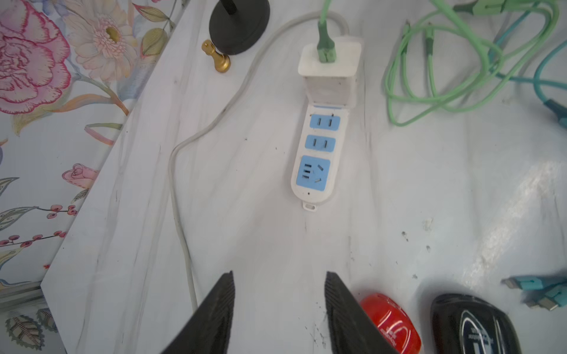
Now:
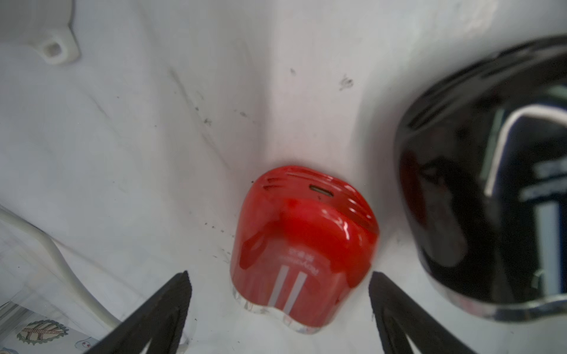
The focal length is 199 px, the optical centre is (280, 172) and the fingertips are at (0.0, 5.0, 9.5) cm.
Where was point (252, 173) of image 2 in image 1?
[367, 288]
